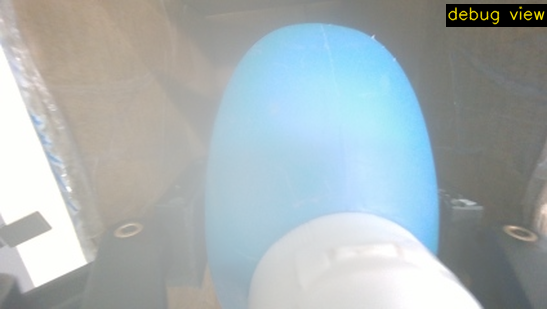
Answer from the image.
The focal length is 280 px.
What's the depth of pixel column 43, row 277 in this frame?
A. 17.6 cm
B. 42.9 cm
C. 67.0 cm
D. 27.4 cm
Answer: D
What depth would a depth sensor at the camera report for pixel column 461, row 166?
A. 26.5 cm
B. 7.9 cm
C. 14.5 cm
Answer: B
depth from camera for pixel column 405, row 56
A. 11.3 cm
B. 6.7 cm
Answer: A
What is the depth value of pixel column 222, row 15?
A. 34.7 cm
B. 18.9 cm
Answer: B
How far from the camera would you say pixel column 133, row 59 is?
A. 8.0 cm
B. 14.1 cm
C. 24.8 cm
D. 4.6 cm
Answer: A
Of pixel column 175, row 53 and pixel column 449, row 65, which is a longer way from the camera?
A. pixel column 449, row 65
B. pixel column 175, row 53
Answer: B
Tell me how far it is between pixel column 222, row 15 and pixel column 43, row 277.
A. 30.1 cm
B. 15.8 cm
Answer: A
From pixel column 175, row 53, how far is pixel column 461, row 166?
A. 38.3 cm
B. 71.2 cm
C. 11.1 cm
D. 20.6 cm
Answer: C
